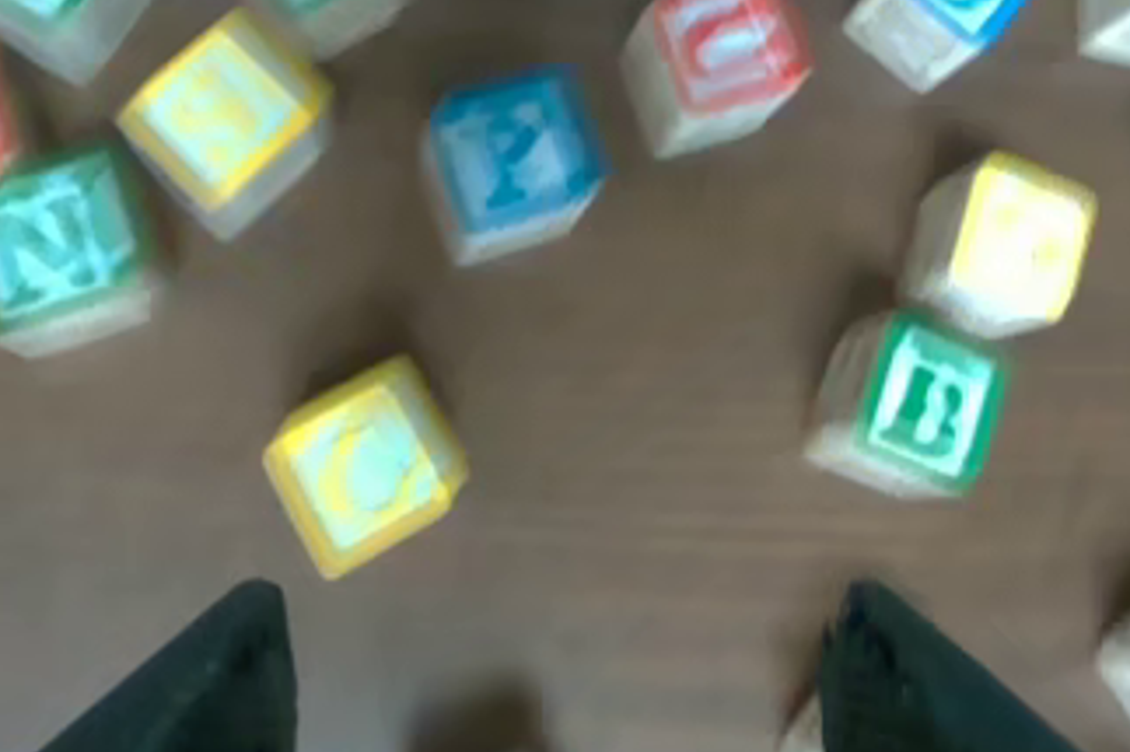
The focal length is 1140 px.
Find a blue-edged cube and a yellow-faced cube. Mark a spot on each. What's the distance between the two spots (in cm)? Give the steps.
Blue-edged cube: at (509, 155), depth: about 25.1 cm
Yellow-faced cube: at (369, 459), depth: about 23.1 cm
Offset across the image: about 6.9 cm
Depth offset = 25.1 - 23.1 = 2.0 cm
Straight-line distance = sqrt(offset across the image^2 + depth offset^2) = sqrt(6.9^2 + 2.0^2) = 7.2 cm
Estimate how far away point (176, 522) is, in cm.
25.2
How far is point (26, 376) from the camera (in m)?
0.25
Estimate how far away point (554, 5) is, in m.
0.29
